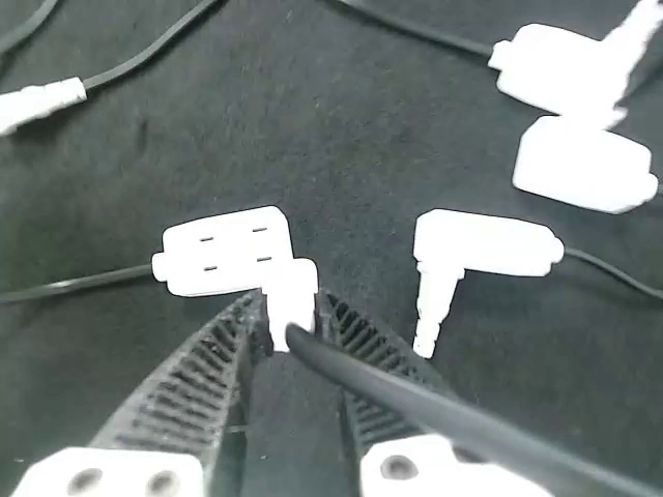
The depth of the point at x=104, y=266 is 19.8 cm.
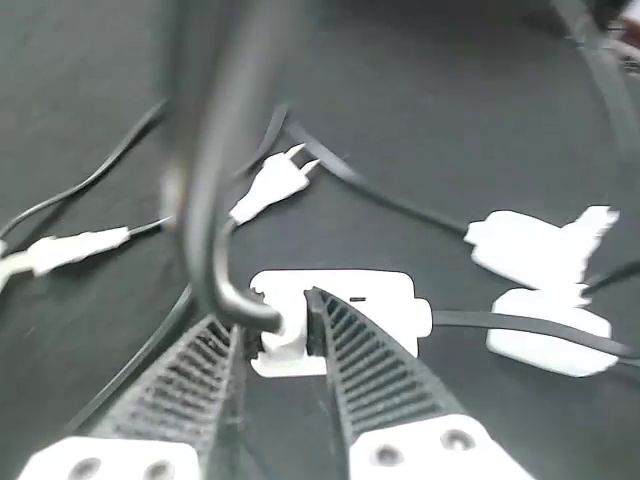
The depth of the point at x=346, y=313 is 11.6 cm.
